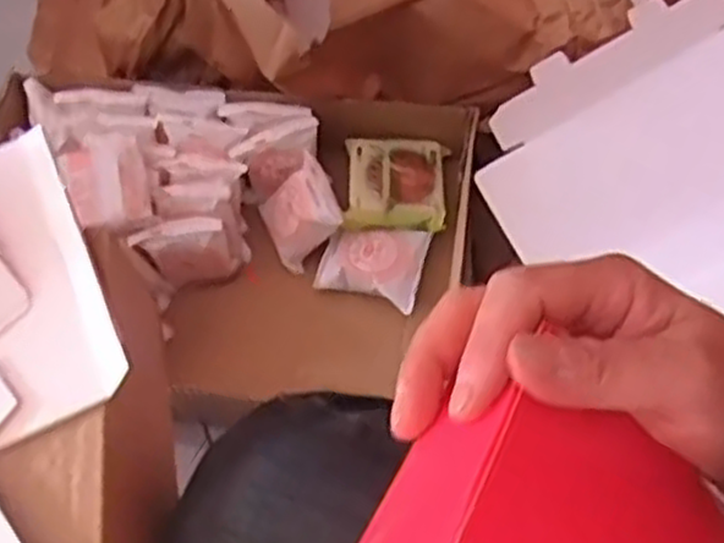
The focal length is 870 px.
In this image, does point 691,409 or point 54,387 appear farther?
point 54,387

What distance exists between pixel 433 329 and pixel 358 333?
0.54 m

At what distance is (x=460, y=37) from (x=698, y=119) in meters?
0.23

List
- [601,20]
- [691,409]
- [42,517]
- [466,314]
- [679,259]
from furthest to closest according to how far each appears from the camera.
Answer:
[601,20] > [679,259] > [42,517] > [466,314] > [691,409]

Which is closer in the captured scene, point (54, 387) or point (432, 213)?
point (54, 387)

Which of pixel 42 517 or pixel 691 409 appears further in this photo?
pixel 42 517

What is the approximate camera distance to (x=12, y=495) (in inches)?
13.81

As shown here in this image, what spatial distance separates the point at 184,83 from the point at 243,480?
608mm

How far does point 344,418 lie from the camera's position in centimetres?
38.8

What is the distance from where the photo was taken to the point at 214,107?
0.83 m

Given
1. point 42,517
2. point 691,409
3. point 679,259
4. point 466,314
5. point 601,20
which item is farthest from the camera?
point 601,20

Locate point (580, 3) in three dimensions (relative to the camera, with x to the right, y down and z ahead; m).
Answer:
(0.206, -0.253, 0.814)

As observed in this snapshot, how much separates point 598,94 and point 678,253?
15.3cm

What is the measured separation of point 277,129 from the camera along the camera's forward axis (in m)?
0.82

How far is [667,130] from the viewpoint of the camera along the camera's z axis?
0.74 meters

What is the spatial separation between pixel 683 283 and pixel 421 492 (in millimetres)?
529

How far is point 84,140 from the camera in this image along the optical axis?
2.737 ft

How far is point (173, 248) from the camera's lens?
2.601 feet

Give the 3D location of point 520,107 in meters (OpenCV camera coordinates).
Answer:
(0.136, -0.141, 0.743)

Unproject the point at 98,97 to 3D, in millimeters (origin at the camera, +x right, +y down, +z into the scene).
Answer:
(-252, -167, 849)

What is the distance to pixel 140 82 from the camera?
847 millimetres

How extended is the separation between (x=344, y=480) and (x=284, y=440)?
0.102 ft

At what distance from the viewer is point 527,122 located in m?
0.74
